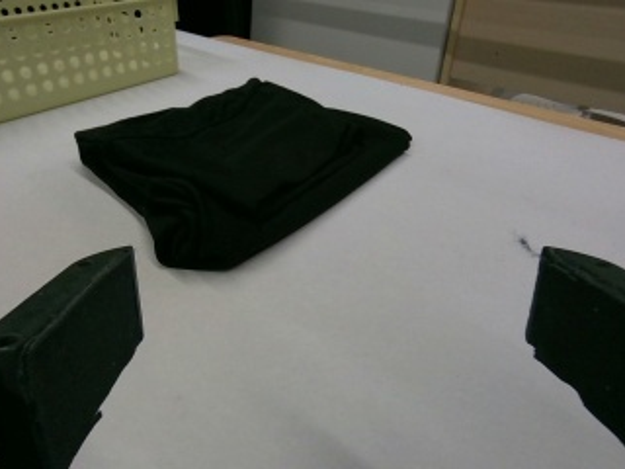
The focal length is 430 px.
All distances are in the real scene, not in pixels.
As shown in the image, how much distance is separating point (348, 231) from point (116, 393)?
5.73 inches

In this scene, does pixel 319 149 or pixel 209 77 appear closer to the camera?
pixel 319 149

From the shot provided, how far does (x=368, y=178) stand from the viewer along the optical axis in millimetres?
298

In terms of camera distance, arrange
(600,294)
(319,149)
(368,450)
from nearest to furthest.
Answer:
(600,294) < (368,450) < (319,149)

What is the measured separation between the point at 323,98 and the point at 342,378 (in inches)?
12.73

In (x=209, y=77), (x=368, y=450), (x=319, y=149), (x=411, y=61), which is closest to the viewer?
(x=368, y=450)

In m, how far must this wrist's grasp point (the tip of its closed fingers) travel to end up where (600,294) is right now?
0.059

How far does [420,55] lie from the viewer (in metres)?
1.449

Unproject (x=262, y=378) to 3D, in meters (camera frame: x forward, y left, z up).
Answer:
(0.168, 0.020, -0.057)

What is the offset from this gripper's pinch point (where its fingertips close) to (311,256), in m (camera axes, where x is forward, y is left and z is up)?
(0.117, 0.005, -0.006)

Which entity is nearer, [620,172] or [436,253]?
[436,253]

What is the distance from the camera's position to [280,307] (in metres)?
0.199

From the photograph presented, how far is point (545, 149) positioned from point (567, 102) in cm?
114.5

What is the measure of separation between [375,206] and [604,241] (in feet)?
0.425

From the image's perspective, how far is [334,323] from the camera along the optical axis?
0.192 m

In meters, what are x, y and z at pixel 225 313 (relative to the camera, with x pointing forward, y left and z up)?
(0.195, 0.040, -0.037)

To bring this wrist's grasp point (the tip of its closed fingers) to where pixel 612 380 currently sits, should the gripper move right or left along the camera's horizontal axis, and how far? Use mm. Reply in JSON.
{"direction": "right", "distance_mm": 48}

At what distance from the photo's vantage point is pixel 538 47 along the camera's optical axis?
126.1 centimetres

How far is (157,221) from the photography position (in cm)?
23.2

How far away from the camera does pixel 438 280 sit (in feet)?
0.712

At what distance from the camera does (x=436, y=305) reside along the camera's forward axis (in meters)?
0.203

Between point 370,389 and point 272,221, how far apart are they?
0.370 ft

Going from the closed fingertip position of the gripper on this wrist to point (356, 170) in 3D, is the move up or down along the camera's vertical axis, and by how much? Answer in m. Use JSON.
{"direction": "up", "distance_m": 0.050}

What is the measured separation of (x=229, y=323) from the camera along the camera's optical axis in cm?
19.0

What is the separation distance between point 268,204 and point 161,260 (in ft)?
0.228

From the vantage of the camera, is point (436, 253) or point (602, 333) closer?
point (602, 333)

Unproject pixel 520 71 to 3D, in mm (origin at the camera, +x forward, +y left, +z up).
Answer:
(1318, -634, 499)
